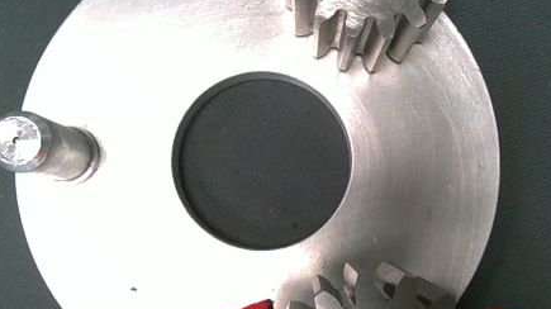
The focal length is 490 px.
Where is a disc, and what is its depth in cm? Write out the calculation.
Position in the image: (191, 20)
Endpoints: (25, 232), (471, 58)
Size in the image = √((471 - 25)² + (232 - 58)²) = 479 px
Physical size ≈ 13.3 cm
Depth = focal length · physical size / size in the image = 490 · 13.3 / 479 = 13.6 cm
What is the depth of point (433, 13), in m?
0.119
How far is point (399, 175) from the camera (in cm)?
14.0
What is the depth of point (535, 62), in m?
0.151
